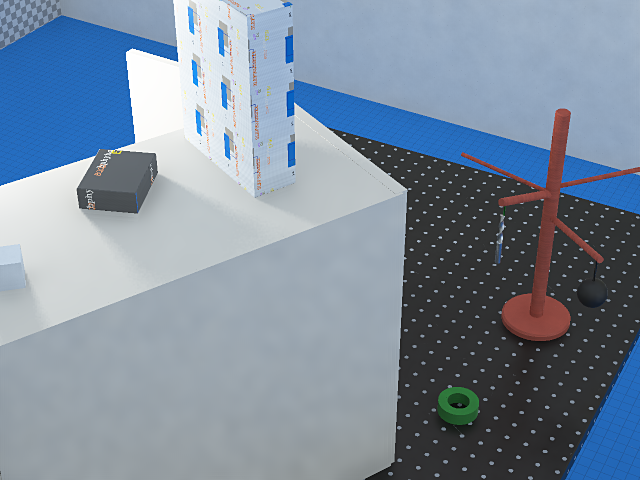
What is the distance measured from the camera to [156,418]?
130.9 centimetres

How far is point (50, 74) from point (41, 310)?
10.684 feet

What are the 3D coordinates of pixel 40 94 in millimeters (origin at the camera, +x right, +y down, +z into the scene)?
(-986, -513, 4169)

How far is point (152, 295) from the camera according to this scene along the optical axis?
1215 millimetres

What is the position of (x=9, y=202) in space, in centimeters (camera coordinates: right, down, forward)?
(-35.2, -4.2, 133.9)

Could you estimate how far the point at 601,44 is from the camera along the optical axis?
3566 mm

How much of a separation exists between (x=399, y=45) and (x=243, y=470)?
2.695 meters

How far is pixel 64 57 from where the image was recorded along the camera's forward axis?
4399 millimetres

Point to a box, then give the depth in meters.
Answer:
[239,87], 1.281 meters

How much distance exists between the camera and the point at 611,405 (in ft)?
9.473

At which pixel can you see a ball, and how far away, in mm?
[592, 292], 1648 mm

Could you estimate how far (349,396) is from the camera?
1.483 metres

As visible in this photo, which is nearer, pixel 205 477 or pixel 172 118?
pixel 205 477

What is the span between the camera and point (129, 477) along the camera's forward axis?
133.2cm

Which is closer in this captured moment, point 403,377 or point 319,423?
point 319,423

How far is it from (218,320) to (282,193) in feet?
0.556

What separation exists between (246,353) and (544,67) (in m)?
2.583

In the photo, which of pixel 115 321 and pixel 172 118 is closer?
pixel 115 321

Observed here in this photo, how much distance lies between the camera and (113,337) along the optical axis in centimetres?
121.4
